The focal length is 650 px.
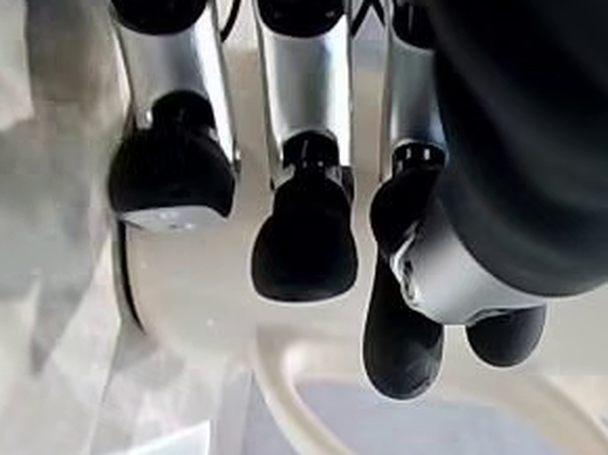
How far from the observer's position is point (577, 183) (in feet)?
0.196

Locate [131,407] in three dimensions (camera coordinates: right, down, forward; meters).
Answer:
(-0.050, 0.053, 0.192)

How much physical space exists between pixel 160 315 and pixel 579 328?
0.376 feet

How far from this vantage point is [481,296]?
9.6 cm

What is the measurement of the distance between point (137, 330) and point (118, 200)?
60mm

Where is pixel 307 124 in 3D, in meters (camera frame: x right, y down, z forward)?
(0.001, -0.024, 0.160)

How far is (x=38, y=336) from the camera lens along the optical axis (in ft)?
0.445

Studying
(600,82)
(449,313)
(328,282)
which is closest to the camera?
(600,82)

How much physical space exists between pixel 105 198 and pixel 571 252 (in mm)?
112

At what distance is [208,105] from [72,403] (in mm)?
74

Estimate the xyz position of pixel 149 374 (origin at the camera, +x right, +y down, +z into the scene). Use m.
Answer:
(-0.046, 0.045, 0.202)

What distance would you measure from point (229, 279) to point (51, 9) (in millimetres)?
74

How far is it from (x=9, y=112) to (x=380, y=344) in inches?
2.98

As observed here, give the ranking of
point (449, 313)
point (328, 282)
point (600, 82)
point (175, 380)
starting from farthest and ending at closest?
point (175, 380), point (328, 282), point (449, 313), point (600, 82)

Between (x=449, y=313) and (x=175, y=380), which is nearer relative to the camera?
(x=449, y=313)

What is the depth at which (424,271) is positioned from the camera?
0.343ft

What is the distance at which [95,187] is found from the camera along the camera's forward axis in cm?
15.0

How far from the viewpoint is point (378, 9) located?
0.154m

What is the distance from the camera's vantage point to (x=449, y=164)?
0.247 ft

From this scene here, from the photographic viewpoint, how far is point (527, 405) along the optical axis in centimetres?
17.9

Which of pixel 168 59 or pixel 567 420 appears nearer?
pixel 168 59

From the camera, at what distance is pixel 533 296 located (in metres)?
0.086

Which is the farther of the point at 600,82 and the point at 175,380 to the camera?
the point at 175,380
